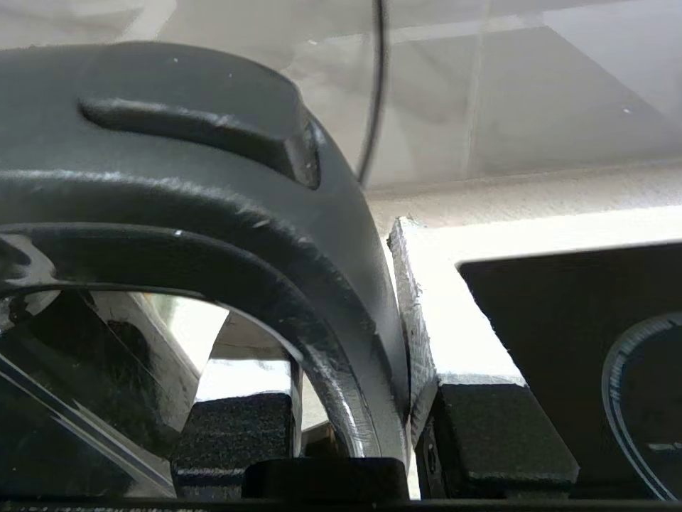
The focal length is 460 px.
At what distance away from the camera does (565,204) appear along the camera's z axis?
45.1 centimetres

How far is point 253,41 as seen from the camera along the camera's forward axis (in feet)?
1.180

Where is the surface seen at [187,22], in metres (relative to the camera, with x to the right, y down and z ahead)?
(-0.118, -0.178, 0.346)

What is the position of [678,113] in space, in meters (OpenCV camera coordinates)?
(0.298, -0.126, 0.434)

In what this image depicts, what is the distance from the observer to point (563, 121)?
425mm

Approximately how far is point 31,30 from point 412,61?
0.299 m

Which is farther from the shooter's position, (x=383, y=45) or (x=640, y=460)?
(x=383, y=45)

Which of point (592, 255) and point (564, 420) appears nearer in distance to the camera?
point (564, 420)

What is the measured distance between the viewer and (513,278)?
419mm

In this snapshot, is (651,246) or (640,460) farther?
(651,246)

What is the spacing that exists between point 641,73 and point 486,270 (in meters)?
0.205

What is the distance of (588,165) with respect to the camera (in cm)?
45.5

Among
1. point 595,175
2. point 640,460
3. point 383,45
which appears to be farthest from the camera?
point 595,175

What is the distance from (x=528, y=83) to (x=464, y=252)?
0.154 meters

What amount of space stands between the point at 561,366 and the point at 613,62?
252mm

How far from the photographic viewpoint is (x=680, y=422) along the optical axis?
1.027 ft

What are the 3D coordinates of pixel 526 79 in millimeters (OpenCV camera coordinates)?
(154, -147, 400)

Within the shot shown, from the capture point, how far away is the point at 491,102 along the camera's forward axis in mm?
412

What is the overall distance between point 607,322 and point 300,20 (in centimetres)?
33.4

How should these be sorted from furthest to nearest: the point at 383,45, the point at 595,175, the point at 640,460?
the point at 595,175 > the point at 383,45 > the point at 640,460

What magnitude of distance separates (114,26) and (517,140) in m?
0.355

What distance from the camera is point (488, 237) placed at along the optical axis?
0.462m

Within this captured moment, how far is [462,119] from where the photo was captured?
0.420m
